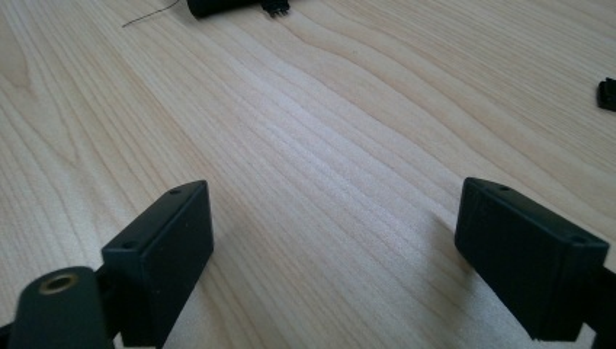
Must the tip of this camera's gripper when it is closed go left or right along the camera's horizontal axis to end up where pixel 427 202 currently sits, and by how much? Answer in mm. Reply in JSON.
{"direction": "right", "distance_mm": 33}

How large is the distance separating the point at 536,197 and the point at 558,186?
1.0 cm

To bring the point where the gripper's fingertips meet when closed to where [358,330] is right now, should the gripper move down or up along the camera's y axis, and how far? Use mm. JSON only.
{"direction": "down", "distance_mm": 38}

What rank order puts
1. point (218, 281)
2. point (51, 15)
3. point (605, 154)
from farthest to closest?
point (51, 15)
point (605, 154)
point (218, 281)

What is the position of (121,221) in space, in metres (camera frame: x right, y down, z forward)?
(-0.062, 0.016, 0.105)

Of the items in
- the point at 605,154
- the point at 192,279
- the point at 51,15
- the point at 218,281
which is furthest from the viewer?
the point at 51,15

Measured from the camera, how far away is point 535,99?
0.434 feet

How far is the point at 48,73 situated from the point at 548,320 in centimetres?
19.1

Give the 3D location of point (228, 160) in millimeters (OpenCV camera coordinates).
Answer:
(-29, -5, 117)

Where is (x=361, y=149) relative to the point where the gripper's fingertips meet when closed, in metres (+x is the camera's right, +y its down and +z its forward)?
(0.012, -0.016, 0.008)

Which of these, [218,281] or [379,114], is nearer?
[218,281]

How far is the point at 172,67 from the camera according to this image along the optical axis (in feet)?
0.459

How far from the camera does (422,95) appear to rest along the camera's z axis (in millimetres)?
133

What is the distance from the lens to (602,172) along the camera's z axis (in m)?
0.116

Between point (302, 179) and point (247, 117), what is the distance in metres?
0.036

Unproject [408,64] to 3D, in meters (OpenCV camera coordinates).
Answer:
(0.046, -0.049, 0.142)

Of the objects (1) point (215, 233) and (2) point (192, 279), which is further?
(1) point (215, 233)

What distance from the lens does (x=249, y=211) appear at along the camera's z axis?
0.354 feet

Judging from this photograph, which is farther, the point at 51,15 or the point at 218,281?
the point at 51,15

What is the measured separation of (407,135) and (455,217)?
0.036m

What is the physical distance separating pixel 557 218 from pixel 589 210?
63 mm

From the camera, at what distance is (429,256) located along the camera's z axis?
101mm

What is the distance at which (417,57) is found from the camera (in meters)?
0.144

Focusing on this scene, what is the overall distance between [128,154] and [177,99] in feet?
0.099

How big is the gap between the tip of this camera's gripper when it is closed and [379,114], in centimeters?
4.0

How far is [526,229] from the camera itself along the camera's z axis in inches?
2.58

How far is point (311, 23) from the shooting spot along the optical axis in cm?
15.5
